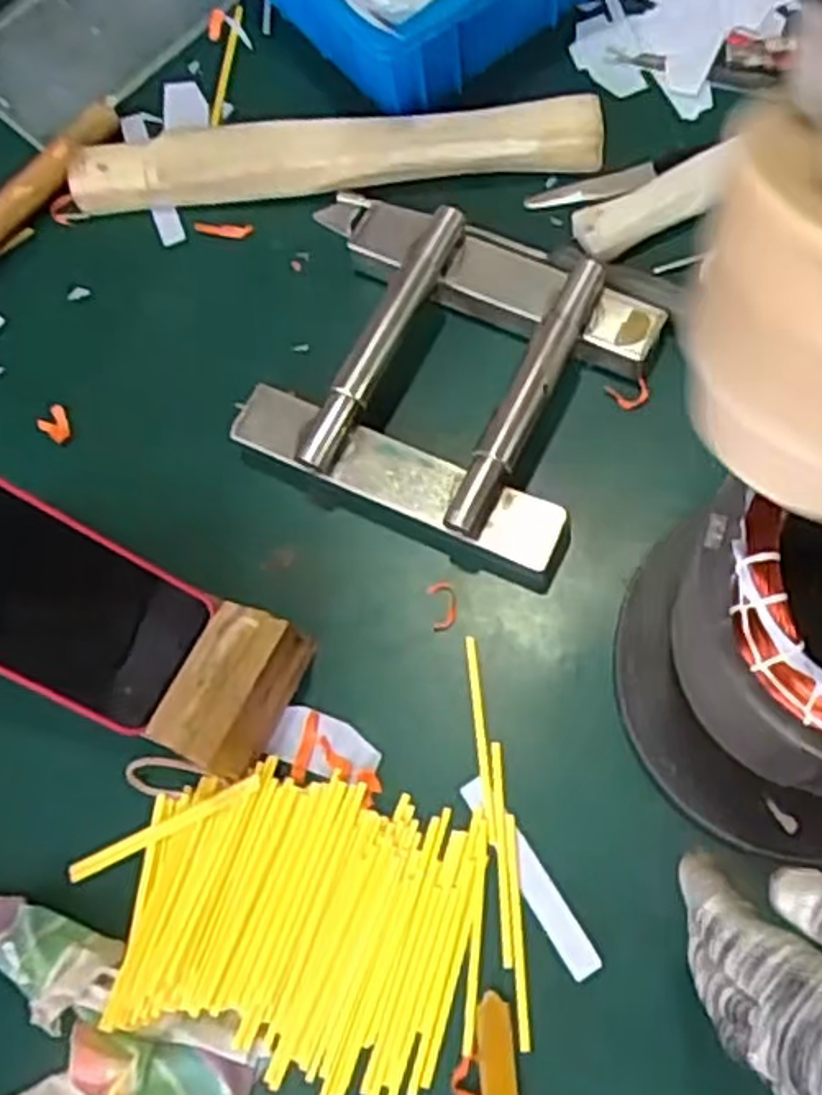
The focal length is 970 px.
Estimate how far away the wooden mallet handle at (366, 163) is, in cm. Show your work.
Opposite edges: (66, 179), (603, 132)
Physical size ≈ 33.6 cm
Size in pixels = √((603 − 66)² + (179 − 132)²) = 539 px
Depth = focal length × physical size / size in pixels = 970 × 33.6 / 539 = 60.5 cm
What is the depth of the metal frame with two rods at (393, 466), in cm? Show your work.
Opposite edges: (315, 218), (645, 366)
Physical size ≈ 20.8 cm
Size in pixels = √((645 − 315)² + (366 − 218)²) = 362 px
Depth = focal length × physical size / size in pixels = 970 × 20.8 / 362 = 55.7 cm
